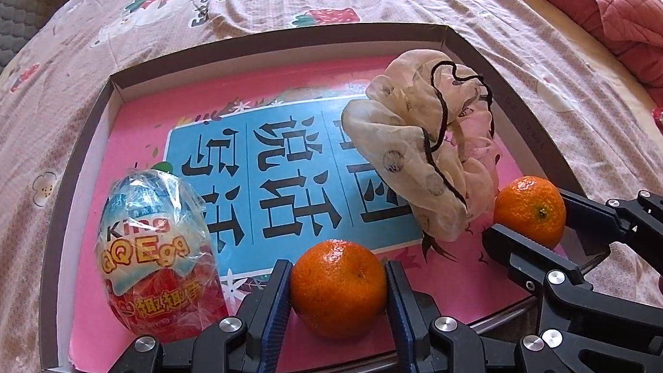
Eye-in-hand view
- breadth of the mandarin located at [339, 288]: 0.035 m.
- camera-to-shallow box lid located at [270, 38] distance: 0.204 m.
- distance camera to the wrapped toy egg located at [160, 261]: 0.086 m.
